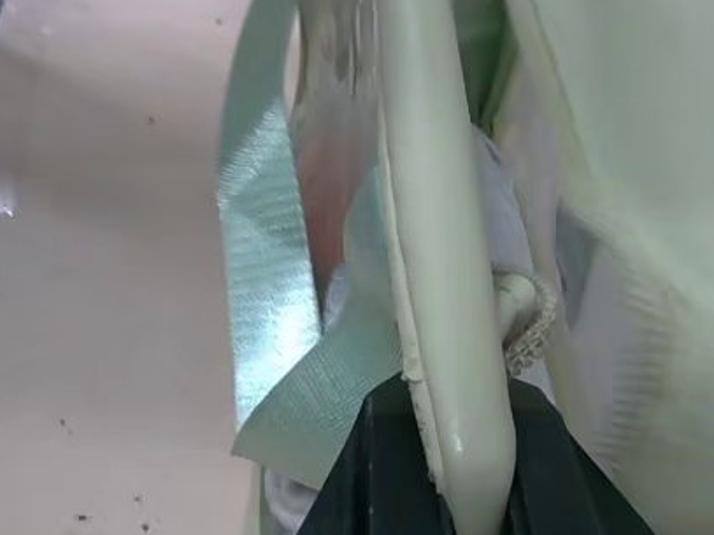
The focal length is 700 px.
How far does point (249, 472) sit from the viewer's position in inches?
8.37

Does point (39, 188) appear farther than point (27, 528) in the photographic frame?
Yes

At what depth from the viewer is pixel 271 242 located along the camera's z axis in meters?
0.149

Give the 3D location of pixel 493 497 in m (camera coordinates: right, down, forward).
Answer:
(0.013, 0.022, 0.064)

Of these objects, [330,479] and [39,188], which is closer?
[330,479]

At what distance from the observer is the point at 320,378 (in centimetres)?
11.5

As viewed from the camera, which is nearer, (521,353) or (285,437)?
(521,353)

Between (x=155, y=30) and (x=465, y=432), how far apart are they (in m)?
0.351

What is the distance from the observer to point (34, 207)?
0.275 metres

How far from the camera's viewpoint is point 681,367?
8.4 cm

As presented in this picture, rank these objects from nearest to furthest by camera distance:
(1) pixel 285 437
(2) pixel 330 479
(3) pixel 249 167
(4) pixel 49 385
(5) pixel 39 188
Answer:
(2) pixel 330 479 → (1) pixel 285 437 → (3) pixel 249 167 → (4) pixel 49 385 → (5) pixel 39 188

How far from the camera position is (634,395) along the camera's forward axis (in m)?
0.090

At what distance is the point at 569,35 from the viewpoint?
115 millimetres

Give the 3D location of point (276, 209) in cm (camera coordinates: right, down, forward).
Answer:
(-1.8, -1.2, 15.5)

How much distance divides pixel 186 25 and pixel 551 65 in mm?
305

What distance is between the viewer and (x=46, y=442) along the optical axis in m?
0.210

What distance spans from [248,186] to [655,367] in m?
0.102

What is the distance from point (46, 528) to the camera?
0.631ft

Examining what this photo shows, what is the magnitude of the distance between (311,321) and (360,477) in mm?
63

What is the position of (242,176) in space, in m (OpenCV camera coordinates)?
(-0.026, -0.021, 0.163)

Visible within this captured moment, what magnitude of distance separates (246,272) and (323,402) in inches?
1.63

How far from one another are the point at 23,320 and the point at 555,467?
0.219 meters

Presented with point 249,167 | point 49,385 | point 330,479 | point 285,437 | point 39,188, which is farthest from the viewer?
point 39,188
